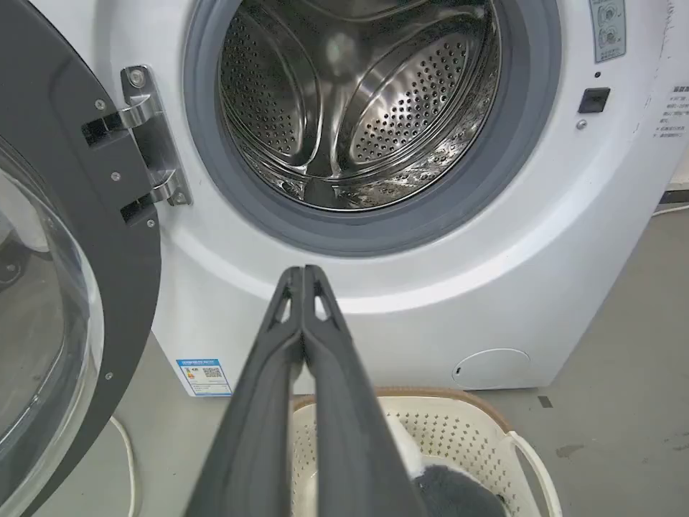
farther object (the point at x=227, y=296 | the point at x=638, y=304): The point at x=638, y=304.
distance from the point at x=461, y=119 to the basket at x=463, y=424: 39cm.
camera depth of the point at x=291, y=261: 43cm.
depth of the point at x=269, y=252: 42cm.
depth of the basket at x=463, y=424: 48cm.
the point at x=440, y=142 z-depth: 43cm.
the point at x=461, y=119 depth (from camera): 41cm.
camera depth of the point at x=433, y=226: 41cm.
